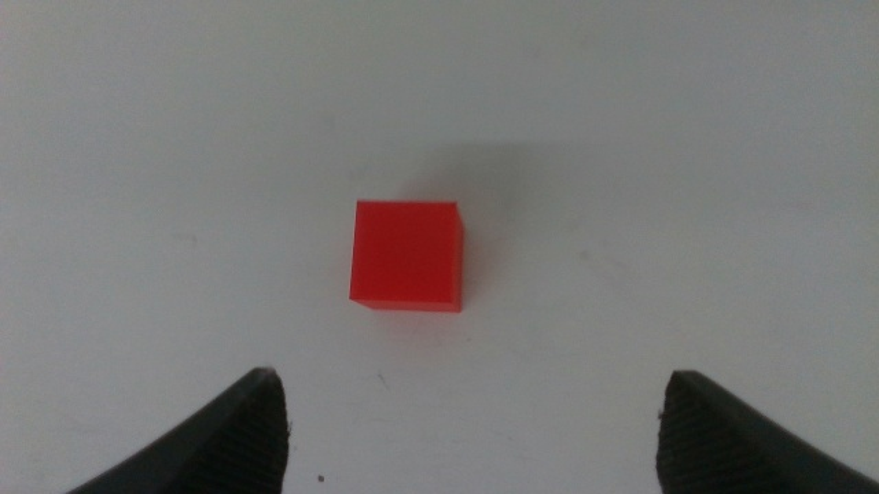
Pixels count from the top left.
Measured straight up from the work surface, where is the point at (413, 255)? It's 0.056 m up.
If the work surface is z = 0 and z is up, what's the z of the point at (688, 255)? Its height is 0.000 m.
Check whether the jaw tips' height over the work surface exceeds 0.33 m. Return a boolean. false
